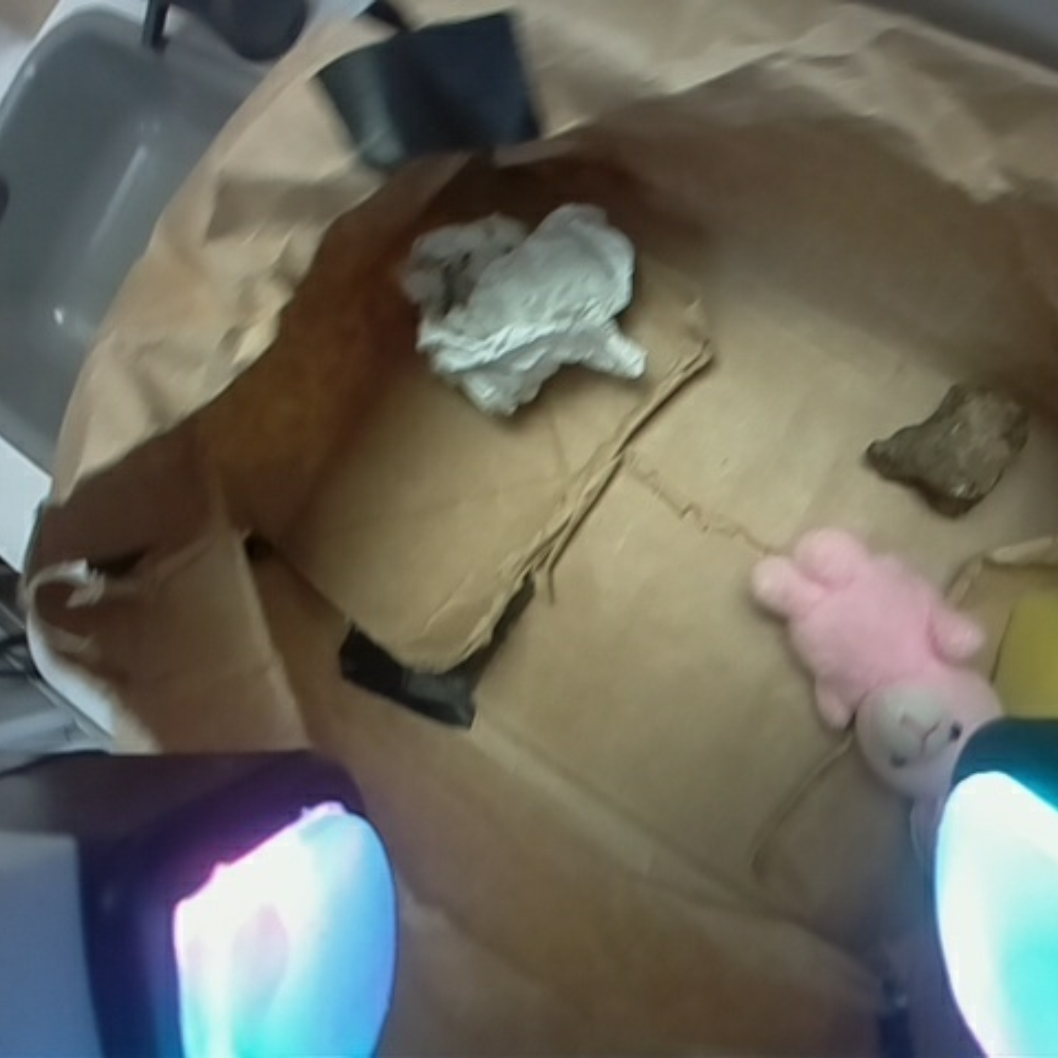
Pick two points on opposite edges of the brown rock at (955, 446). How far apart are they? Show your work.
Real span ≈ 2.7 cm
Endpoints: (930, 412), (989, 492)
Apparent span = √((989 − 930)² + (492 − 412)²) = 99 px
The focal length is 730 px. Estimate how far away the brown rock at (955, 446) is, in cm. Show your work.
Distance = focal length × real span / apparent span = 730 × 2.7 / 99 = 19.9 cm
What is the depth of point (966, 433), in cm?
19.1
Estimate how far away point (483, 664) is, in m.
0.237
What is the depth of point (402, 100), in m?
0.129
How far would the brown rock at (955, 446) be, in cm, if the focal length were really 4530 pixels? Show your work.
Distance = focal length × real span / apparent span = 4530 × 2.7 / 99 = 123.5 cm
